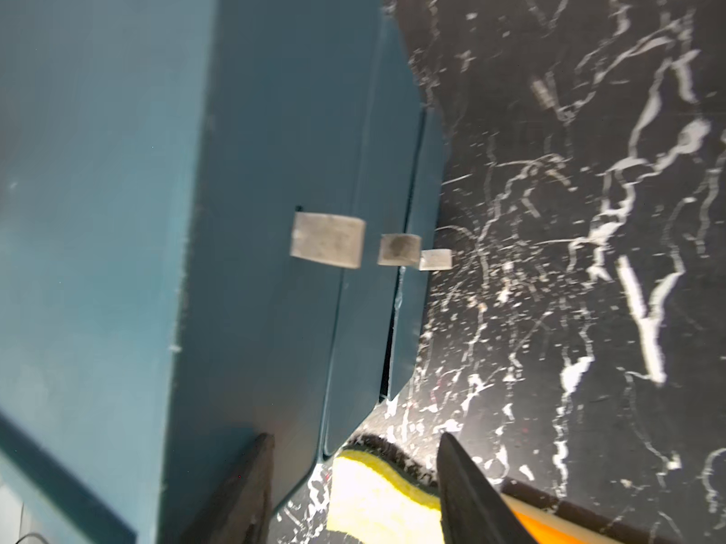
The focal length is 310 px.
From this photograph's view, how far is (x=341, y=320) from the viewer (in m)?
0.131

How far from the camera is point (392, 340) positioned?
195 mm

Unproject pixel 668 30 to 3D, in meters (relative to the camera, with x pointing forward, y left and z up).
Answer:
(0.209, -0.203, 0.149)

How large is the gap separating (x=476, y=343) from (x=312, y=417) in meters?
0.171

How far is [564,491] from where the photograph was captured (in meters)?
0.223

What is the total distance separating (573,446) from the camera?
222mm

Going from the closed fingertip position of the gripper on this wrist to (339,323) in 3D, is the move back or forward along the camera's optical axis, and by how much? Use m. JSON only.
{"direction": "forward", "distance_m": 0.035}

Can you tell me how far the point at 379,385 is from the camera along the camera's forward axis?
0.192 meters

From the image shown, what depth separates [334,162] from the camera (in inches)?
4.26

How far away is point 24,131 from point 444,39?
11.30 inches

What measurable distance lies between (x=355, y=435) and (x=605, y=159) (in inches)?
11.42

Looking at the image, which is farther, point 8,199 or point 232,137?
point 8,199

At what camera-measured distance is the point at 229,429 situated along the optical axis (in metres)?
0.082

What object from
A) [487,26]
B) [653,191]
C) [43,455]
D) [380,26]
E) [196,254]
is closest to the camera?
[196,254]

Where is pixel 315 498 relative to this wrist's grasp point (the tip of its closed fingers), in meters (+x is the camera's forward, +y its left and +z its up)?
(0.207, 0.046, -0.161)

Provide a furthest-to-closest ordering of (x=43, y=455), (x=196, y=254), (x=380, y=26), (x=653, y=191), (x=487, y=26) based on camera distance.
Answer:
1. (x=487, y=26)
2. (x=653, y=191)
3. (x=380, y=26)
4. (x=43, y=455)
5. (x=196, y=254)

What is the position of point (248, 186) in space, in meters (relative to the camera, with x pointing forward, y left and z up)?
(0.076, 0.029, 0.020)

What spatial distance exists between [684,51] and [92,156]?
32.6cm

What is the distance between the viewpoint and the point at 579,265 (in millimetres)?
224

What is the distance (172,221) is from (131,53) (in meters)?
0.042

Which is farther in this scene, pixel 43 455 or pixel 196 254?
pixel 43 455

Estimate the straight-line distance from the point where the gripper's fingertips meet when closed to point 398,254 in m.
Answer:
0.091

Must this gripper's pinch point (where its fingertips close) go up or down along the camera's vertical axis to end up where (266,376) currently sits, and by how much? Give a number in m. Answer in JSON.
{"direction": "up", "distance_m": 0.022}

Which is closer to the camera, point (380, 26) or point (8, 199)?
point (8, 199)

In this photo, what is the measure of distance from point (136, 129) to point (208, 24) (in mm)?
29

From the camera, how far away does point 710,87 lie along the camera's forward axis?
200 millimetres

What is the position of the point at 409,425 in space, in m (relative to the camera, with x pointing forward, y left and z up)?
(0.268, -0.041, -0.127)
